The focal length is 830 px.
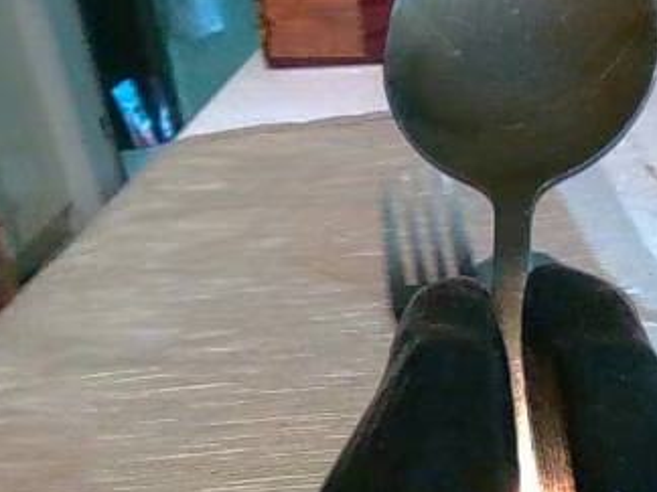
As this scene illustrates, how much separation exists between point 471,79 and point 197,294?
0.466ft

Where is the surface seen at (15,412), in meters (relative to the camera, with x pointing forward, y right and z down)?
(0.204, -0.072, 0.039)

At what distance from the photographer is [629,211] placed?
0.251 m

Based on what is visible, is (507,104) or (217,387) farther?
(217,387)

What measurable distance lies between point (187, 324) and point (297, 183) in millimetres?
101

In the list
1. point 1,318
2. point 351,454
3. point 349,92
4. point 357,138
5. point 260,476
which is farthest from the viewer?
point 349,92

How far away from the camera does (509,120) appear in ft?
0.382

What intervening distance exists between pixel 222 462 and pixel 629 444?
0.121 meters

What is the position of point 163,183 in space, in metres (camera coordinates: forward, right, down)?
(0.336, -0.064, -0.025)

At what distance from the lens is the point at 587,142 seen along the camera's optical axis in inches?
4.53

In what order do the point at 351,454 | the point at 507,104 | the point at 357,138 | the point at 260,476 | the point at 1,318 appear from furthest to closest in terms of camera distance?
1. the point at 357,138
2. the point at 1,318
3. the point at 260,476
4. the point at 507,104
5. the point at 351,454

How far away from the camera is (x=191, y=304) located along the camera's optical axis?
0.238 m

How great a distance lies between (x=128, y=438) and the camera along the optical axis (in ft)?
0.611

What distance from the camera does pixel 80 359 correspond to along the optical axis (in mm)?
220

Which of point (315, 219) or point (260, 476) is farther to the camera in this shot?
point (315, 219)

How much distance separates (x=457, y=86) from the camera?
0.391ft

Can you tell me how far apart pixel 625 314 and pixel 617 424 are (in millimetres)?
22

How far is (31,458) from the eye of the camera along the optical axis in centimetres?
18.7

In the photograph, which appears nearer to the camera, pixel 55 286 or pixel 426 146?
pixel 426 146

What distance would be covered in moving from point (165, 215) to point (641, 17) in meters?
0.215

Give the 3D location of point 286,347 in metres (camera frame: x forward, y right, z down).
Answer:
(0.209, -0.010, 0.025)

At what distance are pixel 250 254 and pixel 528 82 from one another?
15.8 cm

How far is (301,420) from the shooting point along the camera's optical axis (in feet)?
0.596
